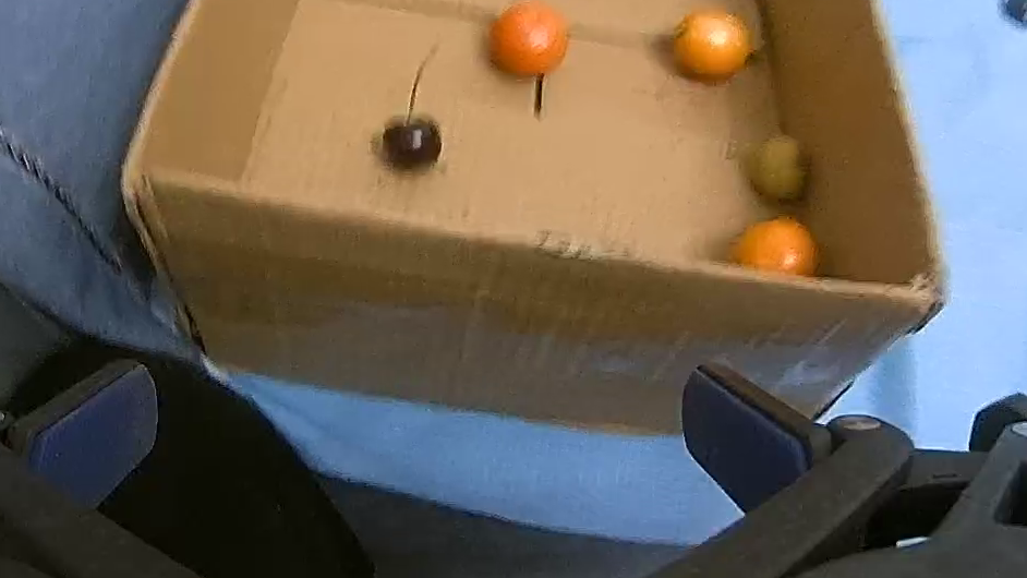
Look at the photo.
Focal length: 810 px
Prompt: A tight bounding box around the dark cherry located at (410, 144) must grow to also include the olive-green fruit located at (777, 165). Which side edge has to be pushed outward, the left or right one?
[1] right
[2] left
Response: [1]

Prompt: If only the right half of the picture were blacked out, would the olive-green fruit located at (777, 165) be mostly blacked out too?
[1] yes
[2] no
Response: [1]

